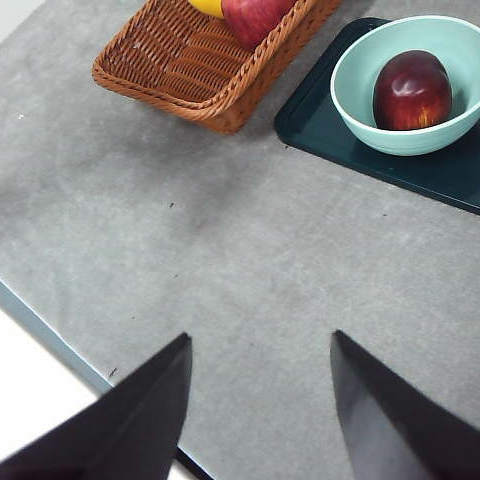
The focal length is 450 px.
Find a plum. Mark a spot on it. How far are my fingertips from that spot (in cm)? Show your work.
Where the fingertips would meet: pixel (262, 346), depth ≈ 12.3 cm
Plum: pixel (411, 90), depth ≈ 32.8 cm
Forward = object depth − fingertip depth = 32.8 − 12.3 = 20.5 cm
Right of the fingertips ≈ 10.9 cm
Down from the fingertips ≈ -13.7 cm
Total distance = √(forward² + right² + down²) = √(20.5² + 10.9² + (-13.7)²) = 27.0 cm
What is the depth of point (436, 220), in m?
0.339
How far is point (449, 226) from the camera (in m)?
0.333
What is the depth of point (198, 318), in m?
0.362
